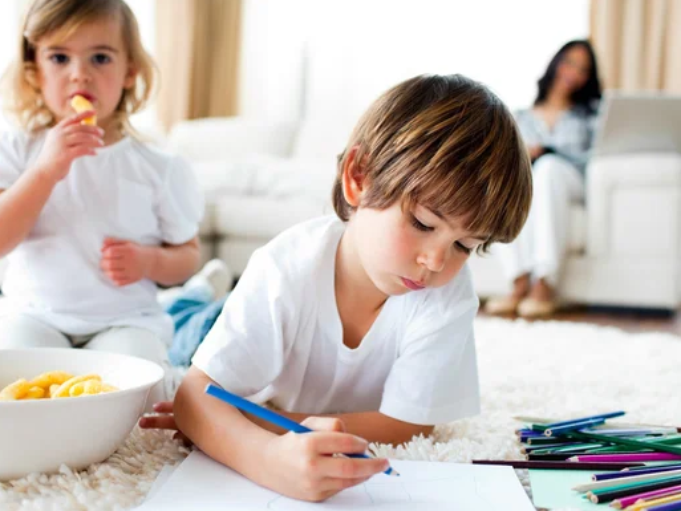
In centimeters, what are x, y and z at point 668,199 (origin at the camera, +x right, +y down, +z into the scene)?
(104, -18, 250)

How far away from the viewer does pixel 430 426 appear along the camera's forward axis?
3.20 feet

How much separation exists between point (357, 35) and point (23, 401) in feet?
13.2

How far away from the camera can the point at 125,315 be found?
1205mm

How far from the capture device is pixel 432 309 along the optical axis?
925mm

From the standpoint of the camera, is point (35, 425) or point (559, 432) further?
point (559, 432)

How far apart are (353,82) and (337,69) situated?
121mm

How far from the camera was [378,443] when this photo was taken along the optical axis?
90 cm

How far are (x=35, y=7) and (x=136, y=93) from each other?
0.69 feet

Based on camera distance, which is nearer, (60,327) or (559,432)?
(559,432)

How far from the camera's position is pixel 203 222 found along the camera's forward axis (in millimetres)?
2596

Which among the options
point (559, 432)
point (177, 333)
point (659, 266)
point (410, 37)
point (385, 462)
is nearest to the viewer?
point (385, 462)

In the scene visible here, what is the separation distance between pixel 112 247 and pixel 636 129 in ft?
6.54

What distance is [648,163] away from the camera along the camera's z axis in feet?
8.25

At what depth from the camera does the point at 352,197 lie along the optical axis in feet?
2.81

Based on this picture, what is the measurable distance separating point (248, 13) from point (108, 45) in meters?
3.62

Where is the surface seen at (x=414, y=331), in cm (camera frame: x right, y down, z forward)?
(9, 9, 92)

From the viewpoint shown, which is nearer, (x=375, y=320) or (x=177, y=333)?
(x=375, y=320)

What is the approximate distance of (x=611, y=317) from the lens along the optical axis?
2454 mm

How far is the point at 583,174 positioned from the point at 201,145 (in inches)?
63.7

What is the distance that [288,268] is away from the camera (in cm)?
90

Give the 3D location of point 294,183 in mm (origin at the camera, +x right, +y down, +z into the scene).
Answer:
(-157, -242, 2641)

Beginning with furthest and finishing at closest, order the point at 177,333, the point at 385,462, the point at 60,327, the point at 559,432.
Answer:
the point at 177,333, the point at 60,327, the point at 559,432, the point at 385,462
